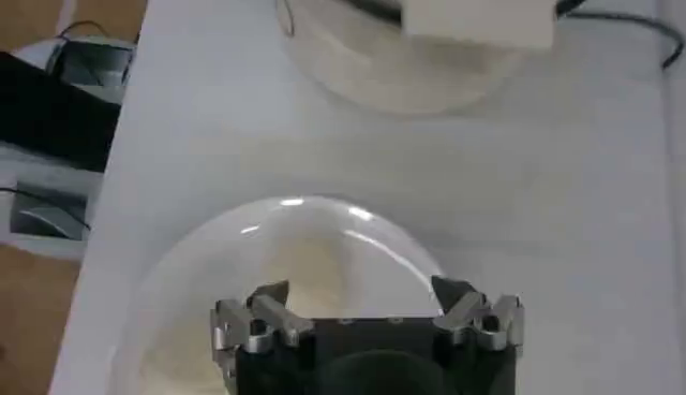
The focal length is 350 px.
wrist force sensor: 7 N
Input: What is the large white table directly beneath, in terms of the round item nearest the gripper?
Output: The table is beneath a round white plate.
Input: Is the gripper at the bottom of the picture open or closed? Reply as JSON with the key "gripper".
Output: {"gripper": "open"}
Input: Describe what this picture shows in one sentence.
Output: A robot's gripper hovers above a shiny, round white dish on a white table, with a pale rounded object and a black cable farther back.
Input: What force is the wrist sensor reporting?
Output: The wrist sensor is reporting 7 N.
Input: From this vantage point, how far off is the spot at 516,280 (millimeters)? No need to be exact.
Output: 341
